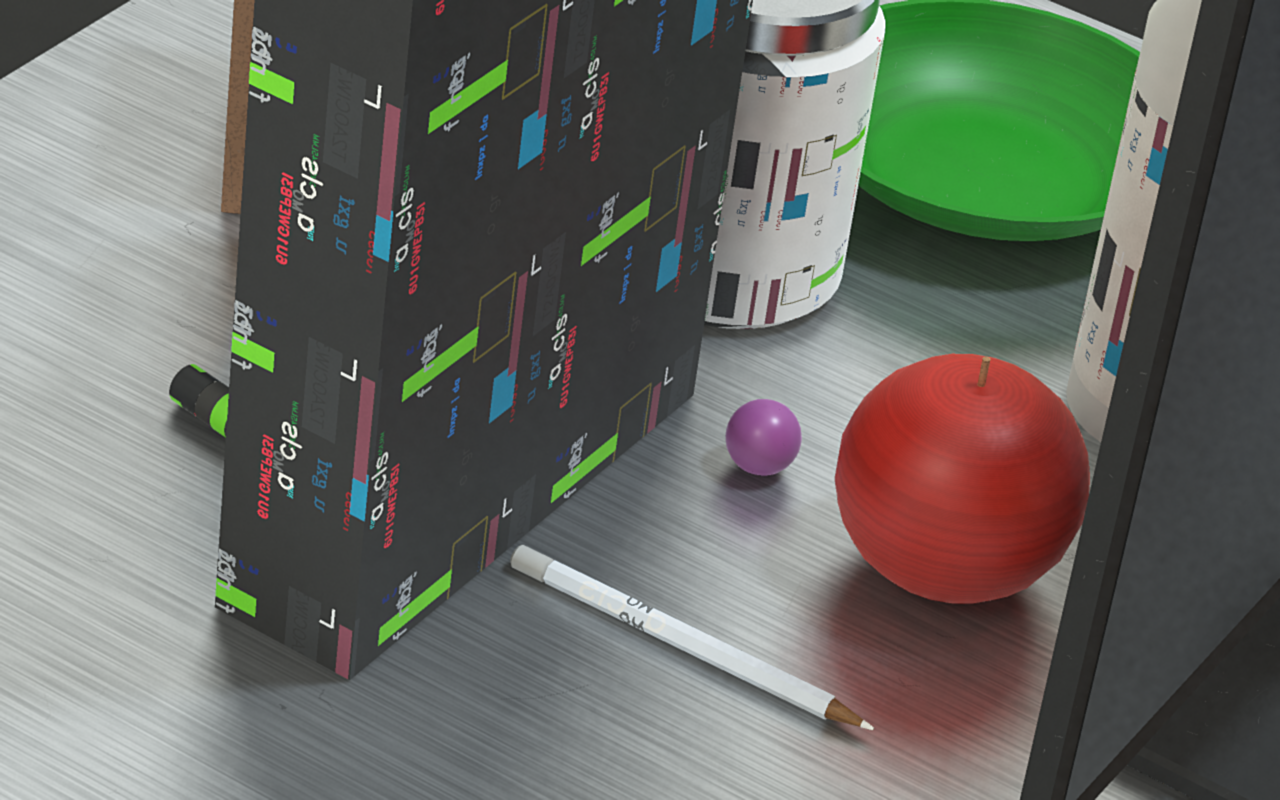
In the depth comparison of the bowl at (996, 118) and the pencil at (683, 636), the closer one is the pencil.
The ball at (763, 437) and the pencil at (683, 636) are 0.09m apart.
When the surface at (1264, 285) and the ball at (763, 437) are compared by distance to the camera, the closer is the surface at (1264, 285).
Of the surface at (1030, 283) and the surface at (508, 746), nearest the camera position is the surface at (508, 746).
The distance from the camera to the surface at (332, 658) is 1.25m.
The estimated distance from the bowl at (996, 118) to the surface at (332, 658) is 0.42m.
